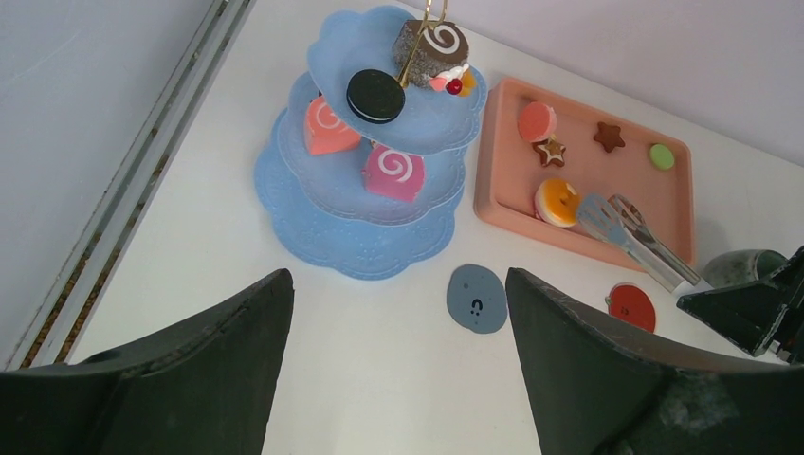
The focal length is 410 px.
If the orange pastry at (x=557, y=199) is the target, which direction of camera turn would correct the aim, right or left?
Answer:
right
Looking at this photo, which side of the pink pastry at (x=394, y=168) holds the orange pastry at (x=557, y=199), right or left?
Answer:
right
